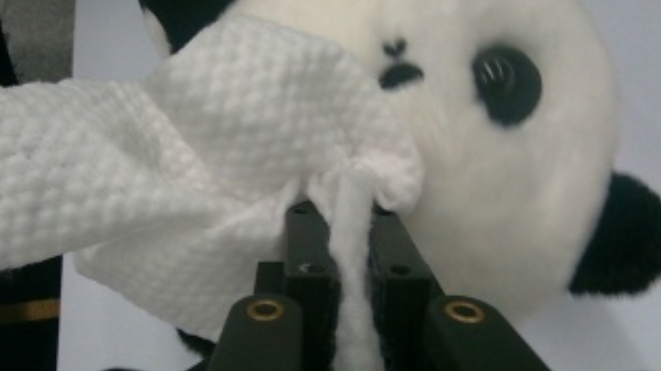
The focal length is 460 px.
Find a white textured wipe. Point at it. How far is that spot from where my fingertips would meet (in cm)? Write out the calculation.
Where the fingertips would meet: pixel (328, 230), depth ~ 11.2 cm
White textured wipe: pixel (147, 175), depth ~ 8.9 cm
Forward = object depth - fingertip depth = 8.9 - 11.2 = -2.3 cm
Right of the fingertips ~ -3.7 cm
Down from the fingertips ~ -1.2 cm
Total distance = sqrt(forward**2 + right**2 + down**2) = sqrt((-2.3)**2 + (-3.7)**2 + (-1.2)**2) = 4.5 cm
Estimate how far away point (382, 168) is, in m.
0.100
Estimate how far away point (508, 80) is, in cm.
12.0
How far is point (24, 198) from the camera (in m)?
0.080
